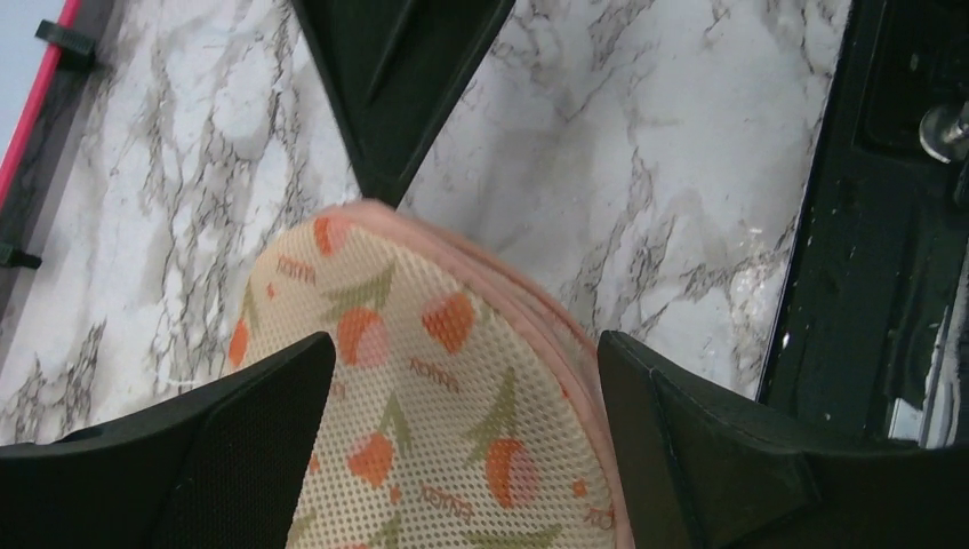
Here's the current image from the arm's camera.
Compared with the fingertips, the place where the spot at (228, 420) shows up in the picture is lower.
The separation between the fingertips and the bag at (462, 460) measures 0.052 m.
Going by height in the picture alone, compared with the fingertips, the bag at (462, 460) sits lower.
